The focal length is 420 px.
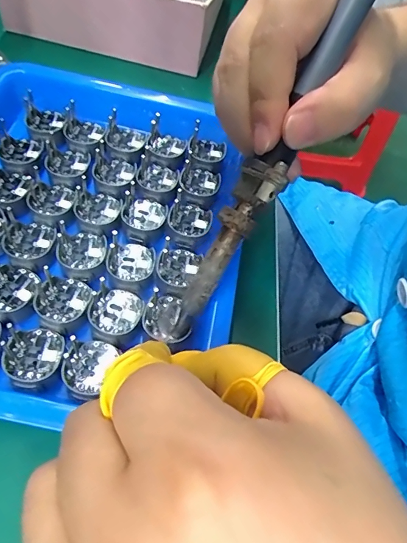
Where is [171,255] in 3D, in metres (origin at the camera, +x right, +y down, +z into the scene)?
(-0.018, -0.009, 0.232)

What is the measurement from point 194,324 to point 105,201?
94 mm

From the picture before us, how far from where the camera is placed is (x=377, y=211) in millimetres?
429

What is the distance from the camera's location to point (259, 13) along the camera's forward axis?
0.610 feet

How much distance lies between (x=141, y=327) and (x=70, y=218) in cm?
7.6

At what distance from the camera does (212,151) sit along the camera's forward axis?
0.278 meters

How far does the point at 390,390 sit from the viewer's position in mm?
258

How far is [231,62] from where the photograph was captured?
18.3 cm

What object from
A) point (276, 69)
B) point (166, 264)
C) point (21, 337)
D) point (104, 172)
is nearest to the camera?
point (276, 69)

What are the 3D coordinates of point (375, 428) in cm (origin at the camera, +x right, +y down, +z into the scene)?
(10.7, 9.8, 25.9)

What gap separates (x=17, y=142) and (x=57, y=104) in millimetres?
56

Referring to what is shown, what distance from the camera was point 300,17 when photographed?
17.5 cm

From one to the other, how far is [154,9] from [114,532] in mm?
338

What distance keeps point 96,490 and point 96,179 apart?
19.2cm

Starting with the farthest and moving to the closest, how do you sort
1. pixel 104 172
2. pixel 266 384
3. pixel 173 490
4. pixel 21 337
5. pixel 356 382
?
pixel 356 382, pixel 104 172, pixel 21 337, pixel 266 384, pixel 173 490

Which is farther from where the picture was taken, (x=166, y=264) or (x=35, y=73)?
(x=35, y=73)

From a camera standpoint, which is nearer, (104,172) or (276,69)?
(276,69)

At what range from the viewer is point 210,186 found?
0.263 metres

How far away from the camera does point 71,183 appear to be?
247 millimetres

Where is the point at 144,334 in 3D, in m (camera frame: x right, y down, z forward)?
(-0.029, 0.031, 0.205)

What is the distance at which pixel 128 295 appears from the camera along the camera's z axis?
0.215 metres

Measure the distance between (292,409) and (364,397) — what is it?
0.183 m
